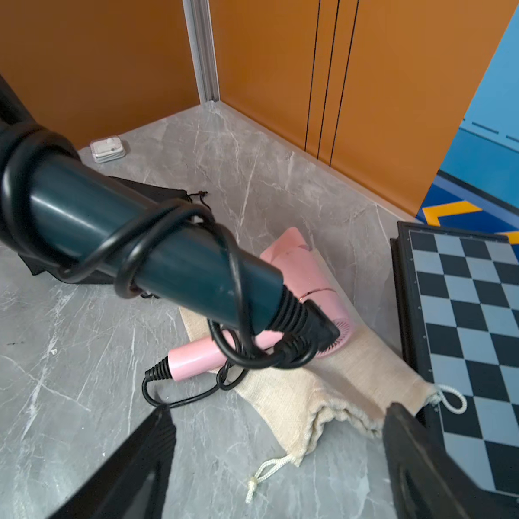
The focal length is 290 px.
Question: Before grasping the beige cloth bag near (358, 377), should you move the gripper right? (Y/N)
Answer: Y

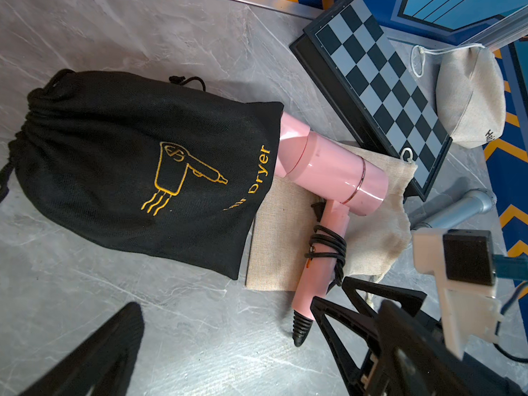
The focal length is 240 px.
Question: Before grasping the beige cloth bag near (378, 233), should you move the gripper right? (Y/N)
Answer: Y

